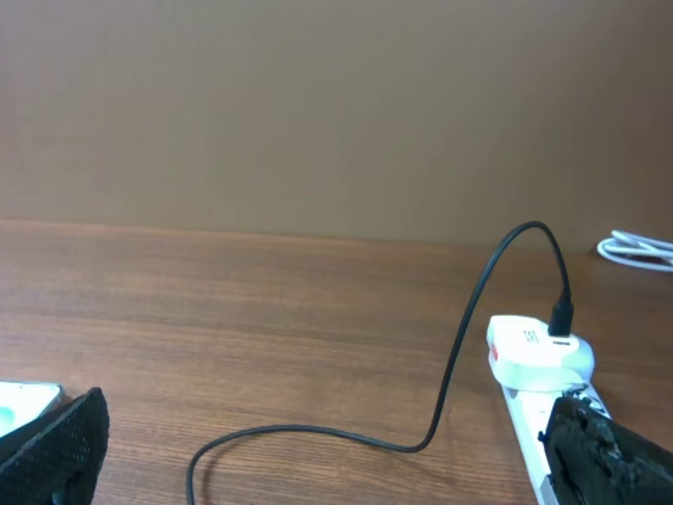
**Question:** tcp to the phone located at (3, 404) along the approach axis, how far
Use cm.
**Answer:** 18.1 centimeters

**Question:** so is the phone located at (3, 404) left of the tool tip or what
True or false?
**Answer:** True

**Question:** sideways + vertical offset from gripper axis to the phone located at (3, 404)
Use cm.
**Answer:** Left: 24.0 centimeters; down: 16.9 centimeters

